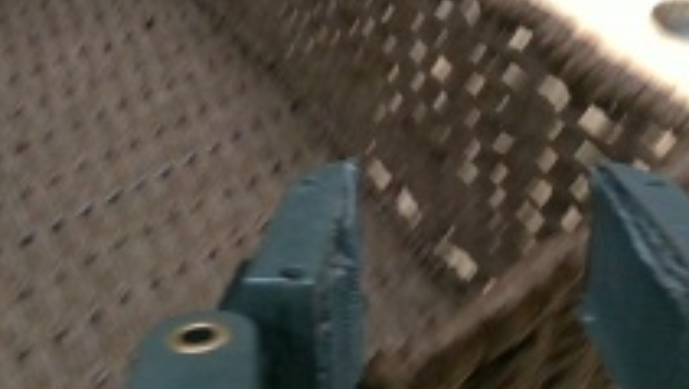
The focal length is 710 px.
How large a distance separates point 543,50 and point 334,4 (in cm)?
10.0

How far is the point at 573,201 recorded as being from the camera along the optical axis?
7.52 inches

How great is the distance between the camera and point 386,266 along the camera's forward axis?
0.844 ft

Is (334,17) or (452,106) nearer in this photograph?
(452,106)

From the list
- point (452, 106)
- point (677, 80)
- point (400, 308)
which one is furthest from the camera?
point (677, 80)

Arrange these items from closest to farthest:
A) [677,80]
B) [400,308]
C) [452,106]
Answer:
[452,106] → [400,308] → [677,80]

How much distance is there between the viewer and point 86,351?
0.780 ft

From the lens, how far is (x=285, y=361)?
7.7cm

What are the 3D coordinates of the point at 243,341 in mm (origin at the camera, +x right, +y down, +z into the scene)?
(-10, 14, 70)

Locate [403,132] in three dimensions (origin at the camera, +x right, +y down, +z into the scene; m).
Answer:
(0.021, -0.022, 0.251)

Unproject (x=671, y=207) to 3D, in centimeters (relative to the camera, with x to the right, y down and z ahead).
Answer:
(4.0, 0.2, 8.4)

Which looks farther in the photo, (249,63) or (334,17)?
(249,63)

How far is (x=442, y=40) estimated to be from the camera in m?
0.217

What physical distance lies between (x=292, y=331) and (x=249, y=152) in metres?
0.226

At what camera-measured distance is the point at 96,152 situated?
0.301 m

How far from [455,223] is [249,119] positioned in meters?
0.114

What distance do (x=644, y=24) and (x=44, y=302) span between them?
0.309 m

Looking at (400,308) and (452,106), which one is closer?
(452,106)

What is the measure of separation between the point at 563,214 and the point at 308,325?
5.39 inches

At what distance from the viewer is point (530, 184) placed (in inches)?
8.02

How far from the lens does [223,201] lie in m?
0.279

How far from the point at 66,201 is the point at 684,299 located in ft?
0.834

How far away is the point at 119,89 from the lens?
0.327 m
